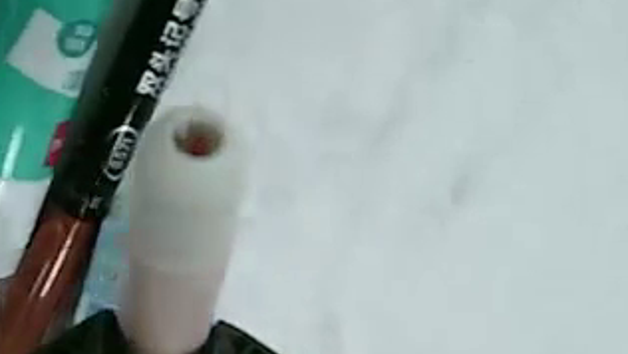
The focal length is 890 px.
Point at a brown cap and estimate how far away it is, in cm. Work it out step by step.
Pixel: (58, 253)
Endpoints: (12, 282), (66, 308)
Size in pixels = sqrt((66 - 12)^2 + (308 - 282)^2) = 60 px
Actual size: about 1.2 cm
Distance from the camera = focal length * actual size / size in pixels = 890 * 1.2 / 60 = 17.8 cm
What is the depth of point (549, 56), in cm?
16.6
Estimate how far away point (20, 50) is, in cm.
14.8
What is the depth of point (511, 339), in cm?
19.0
